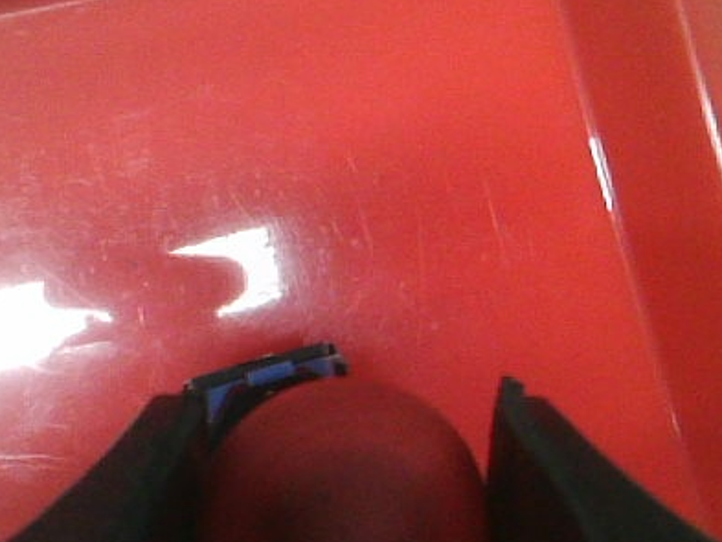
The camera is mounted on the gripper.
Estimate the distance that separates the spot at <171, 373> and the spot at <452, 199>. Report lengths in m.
0.075 meters
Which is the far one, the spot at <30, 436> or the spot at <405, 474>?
the spot at <30, 436>
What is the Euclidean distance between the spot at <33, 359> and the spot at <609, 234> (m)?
0.133 meters
